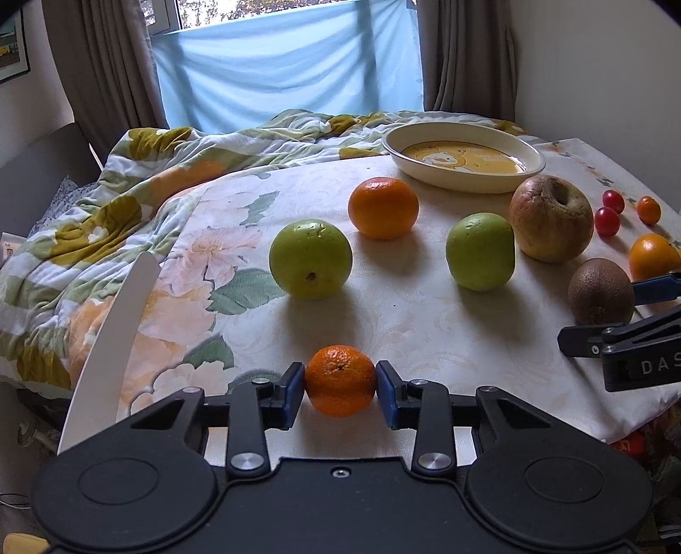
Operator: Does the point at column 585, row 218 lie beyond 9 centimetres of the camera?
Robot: Yes.
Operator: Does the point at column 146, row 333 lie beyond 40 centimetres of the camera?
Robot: No.
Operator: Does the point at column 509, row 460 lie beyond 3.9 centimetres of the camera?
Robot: Yes.
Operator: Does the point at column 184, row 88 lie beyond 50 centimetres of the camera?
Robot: Yes.
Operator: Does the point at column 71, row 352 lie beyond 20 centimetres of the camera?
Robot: Yes.
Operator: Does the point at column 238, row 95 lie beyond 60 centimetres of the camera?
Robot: Yes.
